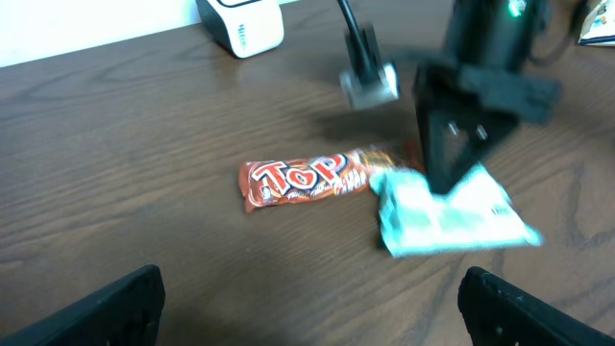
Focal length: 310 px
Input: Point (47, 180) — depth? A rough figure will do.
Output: Approximately 29 centimetres.
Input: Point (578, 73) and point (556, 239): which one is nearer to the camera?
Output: Point (556, 239).
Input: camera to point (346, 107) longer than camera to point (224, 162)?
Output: Yes.
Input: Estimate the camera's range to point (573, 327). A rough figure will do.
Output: Approximately 6 centimetres.
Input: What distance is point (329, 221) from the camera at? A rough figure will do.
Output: Approximately 27 centimetres.
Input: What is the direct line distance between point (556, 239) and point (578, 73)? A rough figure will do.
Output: Approximately 33 centimetres.
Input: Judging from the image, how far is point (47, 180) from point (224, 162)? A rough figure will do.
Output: Approximately 16 centimetres.
